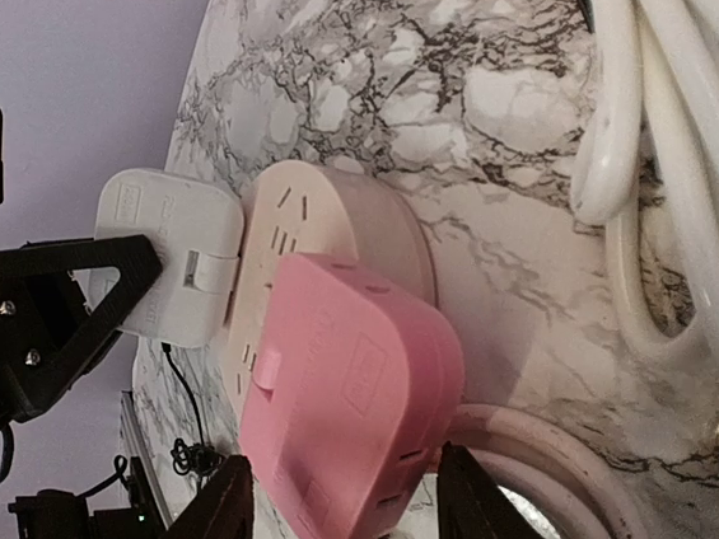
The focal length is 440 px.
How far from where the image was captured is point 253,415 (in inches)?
4.42

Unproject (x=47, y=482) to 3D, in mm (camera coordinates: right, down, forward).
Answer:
(-476, 338, 504)

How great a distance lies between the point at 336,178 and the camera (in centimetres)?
12.7

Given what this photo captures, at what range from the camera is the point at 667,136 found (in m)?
0.054

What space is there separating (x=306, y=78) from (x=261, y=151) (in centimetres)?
5.0

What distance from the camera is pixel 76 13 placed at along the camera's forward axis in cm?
35.8

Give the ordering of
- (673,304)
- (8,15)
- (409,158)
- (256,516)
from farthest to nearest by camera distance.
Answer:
(8,15)
(256,516)
(409,158)
(673,304)

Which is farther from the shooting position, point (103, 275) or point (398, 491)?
point (103, 275)

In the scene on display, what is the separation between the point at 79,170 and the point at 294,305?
17.99 inches

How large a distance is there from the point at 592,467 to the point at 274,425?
0.077 m

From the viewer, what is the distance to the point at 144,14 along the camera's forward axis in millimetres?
405

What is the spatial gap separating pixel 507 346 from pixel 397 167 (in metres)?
0.070

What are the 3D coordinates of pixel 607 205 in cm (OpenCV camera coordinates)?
(4.1, -1.0, 6.5)

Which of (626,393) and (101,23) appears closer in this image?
(626,393)

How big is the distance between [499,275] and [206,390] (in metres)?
0.222

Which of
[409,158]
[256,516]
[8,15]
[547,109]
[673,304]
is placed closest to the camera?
[673,304]

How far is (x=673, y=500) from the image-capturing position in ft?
0.223

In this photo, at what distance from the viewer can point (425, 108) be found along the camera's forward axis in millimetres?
135

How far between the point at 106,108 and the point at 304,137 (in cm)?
36.6

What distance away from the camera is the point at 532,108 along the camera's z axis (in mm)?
104

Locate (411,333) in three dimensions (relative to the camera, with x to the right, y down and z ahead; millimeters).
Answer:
(9, 11, 77)

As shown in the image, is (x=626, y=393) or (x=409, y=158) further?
(x=409, y=158)

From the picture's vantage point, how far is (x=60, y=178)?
0.410 meters
